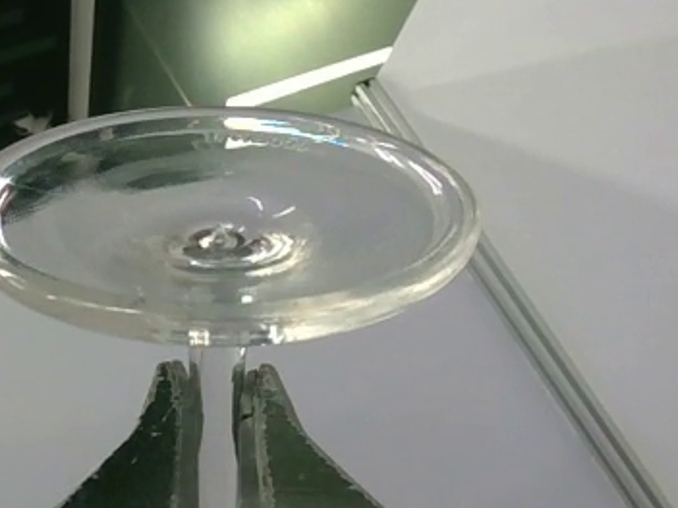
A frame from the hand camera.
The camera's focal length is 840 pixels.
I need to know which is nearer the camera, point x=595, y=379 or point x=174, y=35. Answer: point x=595, y=379
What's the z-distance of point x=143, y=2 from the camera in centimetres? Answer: 223.7
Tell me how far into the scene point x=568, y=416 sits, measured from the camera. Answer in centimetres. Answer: 101.6
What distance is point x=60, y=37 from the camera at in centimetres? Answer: 243.3
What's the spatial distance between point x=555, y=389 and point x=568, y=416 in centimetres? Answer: 3.5
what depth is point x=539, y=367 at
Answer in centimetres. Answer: 102.9
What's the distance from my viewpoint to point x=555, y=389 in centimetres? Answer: 101.7
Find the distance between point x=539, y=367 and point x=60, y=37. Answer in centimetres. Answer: 193.1
